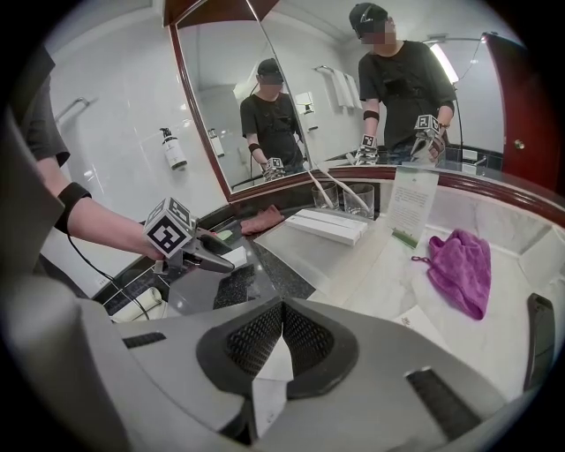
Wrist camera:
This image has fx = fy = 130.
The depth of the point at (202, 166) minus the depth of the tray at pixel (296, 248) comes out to 21.5 cm.
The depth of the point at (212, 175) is 51.2 cm.
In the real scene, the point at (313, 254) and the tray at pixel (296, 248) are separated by 4.2 cm, point to point.
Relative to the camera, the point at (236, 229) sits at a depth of 54.1 cm.
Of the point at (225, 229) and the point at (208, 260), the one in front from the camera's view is the point at (208, 260).
